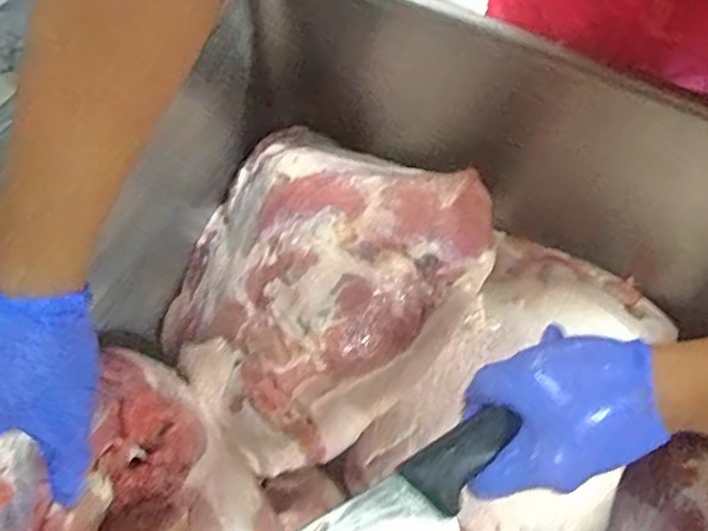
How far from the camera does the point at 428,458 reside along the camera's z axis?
0.352m

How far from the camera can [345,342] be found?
1.517 ft

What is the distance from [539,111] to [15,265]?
1.637 feet

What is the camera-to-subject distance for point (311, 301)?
466mm

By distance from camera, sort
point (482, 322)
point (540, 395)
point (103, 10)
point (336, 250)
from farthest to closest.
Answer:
point (482, 322)
point (336, 250)
point (540, 395)
point (103, 10)

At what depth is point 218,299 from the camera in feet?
1.844

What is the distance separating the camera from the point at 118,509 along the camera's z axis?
41.5 centimetres

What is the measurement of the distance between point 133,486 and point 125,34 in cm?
28.2

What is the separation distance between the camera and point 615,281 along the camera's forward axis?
616 mm

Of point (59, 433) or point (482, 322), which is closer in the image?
point (59, 433)

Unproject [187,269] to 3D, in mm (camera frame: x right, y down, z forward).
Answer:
(-175, 4, 663)

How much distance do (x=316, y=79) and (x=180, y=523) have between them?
41.6 centimetres

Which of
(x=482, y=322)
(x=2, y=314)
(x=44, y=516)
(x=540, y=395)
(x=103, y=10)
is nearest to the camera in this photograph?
(x=103, y=10)

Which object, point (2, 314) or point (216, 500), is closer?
point (2, 314)

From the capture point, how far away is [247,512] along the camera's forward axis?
0.424 meters

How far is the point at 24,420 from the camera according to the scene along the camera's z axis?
1.051 feet

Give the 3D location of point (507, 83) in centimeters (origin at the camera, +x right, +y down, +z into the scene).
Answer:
(15.2, -17.9, 62.0)

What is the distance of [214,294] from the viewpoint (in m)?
0.574

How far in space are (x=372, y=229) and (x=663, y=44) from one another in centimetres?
23.7

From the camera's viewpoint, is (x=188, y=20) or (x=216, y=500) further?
(x=216, y=500)

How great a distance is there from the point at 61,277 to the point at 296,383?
194 millimetres

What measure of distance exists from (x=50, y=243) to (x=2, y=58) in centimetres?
118.8

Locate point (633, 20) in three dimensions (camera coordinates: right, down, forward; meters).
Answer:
(0.193, -0.169, 0.433)
